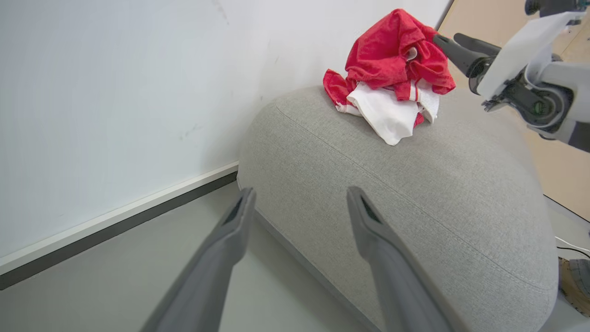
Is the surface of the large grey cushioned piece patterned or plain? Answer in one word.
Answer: Plain
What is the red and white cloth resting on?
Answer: The red and white cloth is resting on the large grey cushioned piece.
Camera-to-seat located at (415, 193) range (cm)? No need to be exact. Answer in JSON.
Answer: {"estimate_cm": 32}
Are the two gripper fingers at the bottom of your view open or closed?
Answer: Open
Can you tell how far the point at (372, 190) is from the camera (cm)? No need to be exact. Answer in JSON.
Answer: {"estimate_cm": 33}
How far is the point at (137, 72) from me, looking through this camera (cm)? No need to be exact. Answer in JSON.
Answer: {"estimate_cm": 34}
